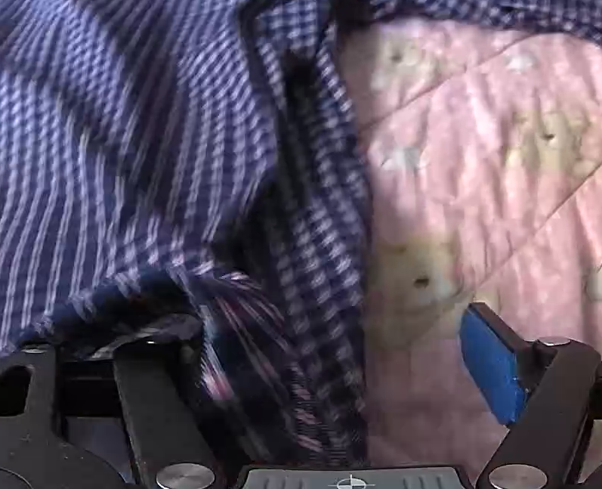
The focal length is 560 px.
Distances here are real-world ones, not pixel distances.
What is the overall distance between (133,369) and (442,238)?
233mm

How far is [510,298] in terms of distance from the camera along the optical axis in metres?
0.264

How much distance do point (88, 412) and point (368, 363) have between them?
18.1 cm

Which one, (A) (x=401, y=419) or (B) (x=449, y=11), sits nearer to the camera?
(A) (x=401, y=419)

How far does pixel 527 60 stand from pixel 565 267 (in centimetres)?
18.1

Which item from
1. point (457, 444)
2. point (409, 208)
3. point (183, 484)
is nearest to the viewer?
point (183, 484)

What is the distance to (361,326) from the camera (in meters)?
0.247

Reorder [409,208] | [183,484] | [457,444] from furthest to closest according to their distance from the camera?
[409,208] > [457,444] > [183,484]

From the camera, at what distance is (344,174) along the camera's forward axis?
0.307m

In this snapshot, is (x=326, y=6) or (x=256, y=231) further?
(x=326, y=6)

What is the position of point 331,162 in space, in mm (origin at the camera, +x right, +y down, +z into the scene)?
(17, -46, 311)

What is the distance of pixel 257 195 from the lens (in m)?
0.294

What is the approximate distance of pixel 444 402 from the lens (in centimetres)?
23.4

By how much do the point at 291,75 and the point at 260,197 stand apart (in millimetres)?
106

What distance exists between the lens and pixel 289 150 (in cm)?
31.9

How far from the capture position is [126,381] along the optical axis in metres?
0.083

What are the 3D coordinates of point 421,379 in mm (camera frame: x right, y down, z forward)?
(52, 61, 242)

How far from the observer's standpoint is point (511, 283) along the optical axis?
10.68 inches

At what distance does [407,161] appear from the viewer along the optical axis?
33.5 cm

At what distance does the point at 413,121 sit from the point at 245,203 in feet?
0.442

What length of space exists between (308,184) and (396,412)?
0.430 feet

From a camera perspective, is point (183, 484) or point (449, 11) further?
point (449, 11)

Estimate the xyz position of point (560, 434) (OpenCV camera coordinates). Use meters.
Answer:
(0.033, 0.026, 0.065)
